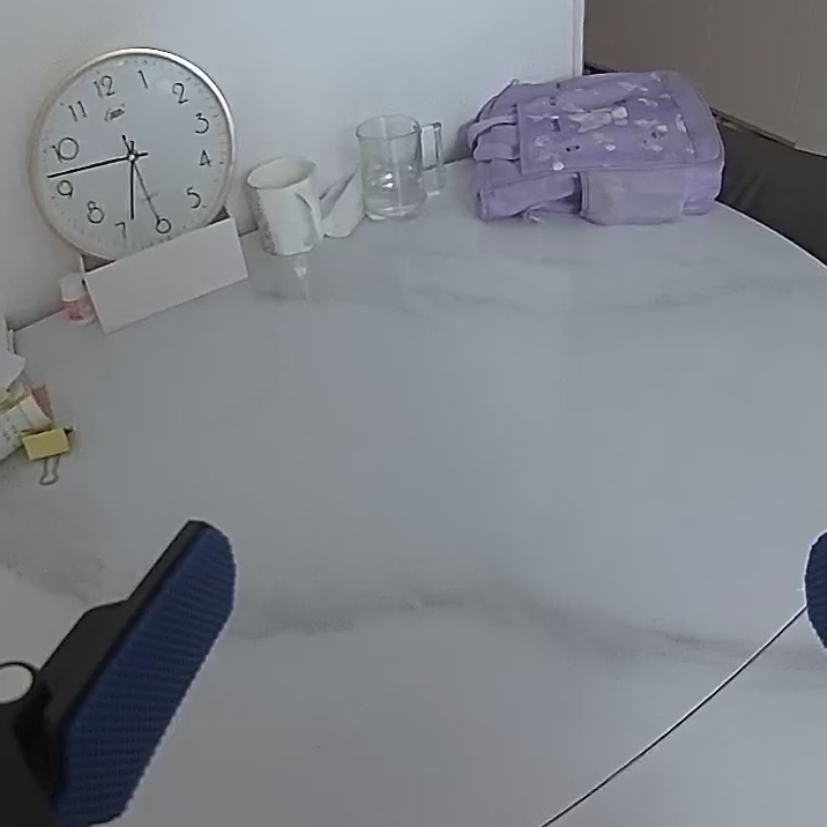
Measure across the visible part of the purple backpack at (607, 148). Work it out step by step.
Actual span ≈ 33.5 cm
Opposite edges: (471, 154), (722, 144)
Span in the image = sqrt((722 - 471)^2 + (154 - 144)^2) = 251 px
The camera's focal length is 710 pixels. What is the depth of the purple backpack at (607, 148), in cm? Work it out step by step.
Distance from the camera = focal length * actual span / span in the image = 710 * 33.5 / 251 = 94.8 cm
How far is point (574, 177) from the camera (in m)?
0.87
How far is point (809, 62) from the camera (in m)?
1.98
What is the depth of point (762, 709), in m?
0.42
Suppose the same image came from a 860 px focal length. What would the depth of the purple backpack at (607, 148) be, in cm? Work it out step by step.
Distance from the camera = focal length * actual span / span in the image = 860 * 33.5 / 251 = 114.8 cm
